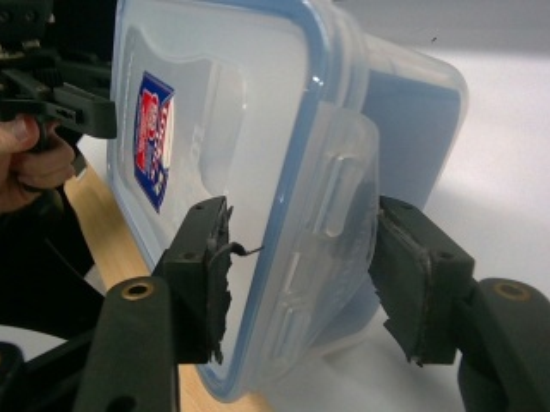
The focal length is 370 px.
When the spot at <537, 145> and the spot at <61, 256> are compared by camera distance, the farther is the spot at <61, 256>.
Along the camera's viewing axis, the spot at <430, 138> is 12.5 cm out.
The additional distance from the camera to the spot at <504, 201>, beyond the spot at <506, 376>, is 9.7 cm.
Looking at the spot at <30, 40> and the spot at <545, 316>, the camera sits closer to the spot at <545, 316>.
